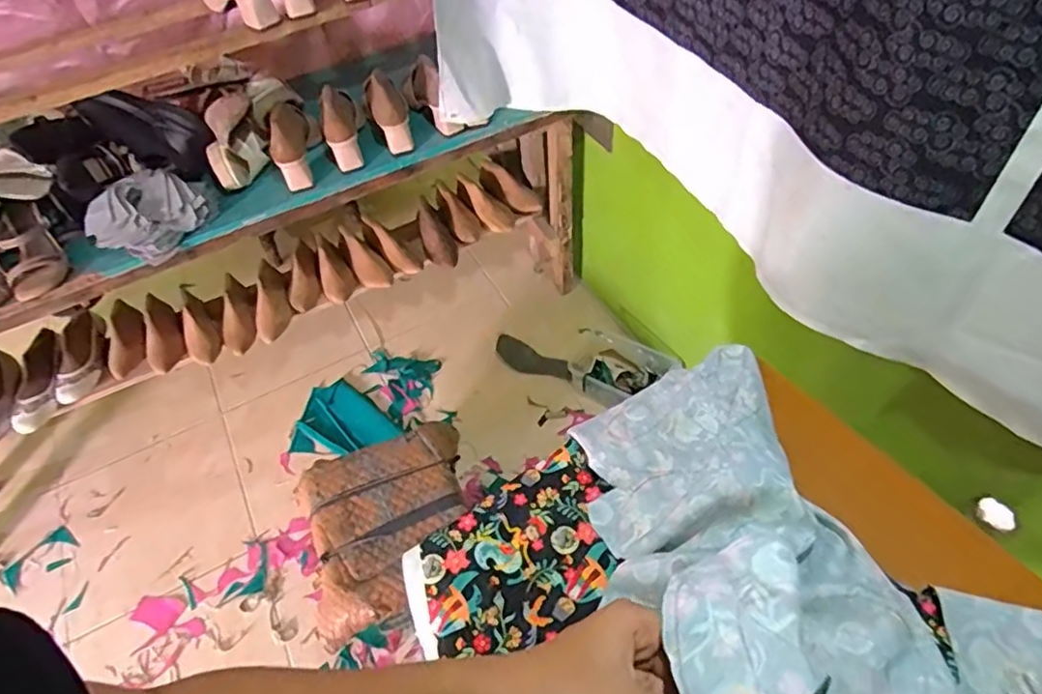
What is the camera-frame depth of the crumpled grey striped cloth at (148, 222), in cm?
112.5
